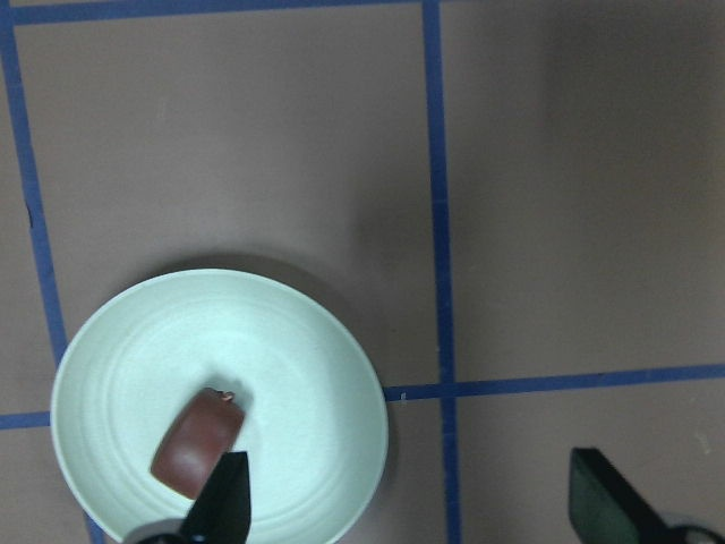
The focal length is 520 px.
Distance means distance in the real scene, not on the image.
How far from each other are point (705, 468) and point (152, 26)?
17.56 inches

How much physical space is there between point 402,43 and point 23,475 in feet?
1.192

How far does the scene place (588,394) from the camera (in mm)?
340

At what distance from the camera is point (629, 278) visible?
12.86 inches

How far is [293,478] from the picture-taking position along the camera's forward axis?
340 mm

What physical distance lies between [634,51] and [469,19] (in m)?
0.098

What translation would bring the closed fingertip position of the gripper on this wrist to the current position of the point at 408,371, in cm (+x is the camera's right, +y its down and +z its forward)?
(1.4, 0.5, 17.4)

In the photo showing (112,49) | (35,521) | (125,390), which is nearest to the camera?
(112,49)

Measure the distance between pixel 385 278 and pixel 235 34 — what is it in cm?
16.5

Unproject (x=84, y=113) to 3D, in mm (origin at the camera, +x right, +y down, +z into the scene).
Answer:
(-163, -91, 301)

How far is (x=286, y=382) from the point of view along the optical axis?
0.329m

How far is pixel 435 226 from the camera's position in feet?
1.042

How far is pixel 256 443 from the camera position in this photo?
33.7cm

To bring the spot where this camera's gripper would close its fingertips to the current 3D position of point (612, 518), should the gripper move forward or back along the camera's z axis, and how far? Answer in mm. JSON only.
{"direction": "back", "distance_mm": 40}

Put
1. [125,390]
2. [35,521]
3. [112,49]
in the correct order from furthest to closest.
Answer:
[35,521] → [125,390] → [112,49]

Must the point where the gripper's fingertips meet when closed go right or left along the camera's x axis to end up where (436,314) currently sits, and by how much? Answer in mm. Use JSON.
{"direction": "right", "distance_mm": 31}

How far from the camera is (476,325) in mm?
330

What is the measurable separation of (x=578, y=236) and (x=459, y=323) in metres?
0.090

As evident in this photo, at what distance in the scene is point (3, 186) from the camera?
30.8 centimetres

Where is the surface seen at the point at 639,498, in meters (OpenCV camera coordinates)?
(0.061, 0.051, 0.118)

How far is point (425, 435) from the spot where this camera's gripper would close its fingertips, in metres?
0.190

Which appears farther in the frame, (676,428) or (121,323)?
(676,428)

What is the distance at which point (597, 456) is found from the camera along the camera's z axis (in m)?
0.139

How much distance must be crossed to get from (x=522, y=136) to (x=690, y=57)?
107 millimetres

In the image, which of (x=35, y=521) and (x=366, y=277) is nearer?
(x=366, y=277)

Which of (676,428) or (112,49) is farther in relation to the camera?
(676,428)

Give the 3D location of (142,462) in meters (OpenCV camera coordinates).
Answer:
(-0.145, 0.123, 0.336)
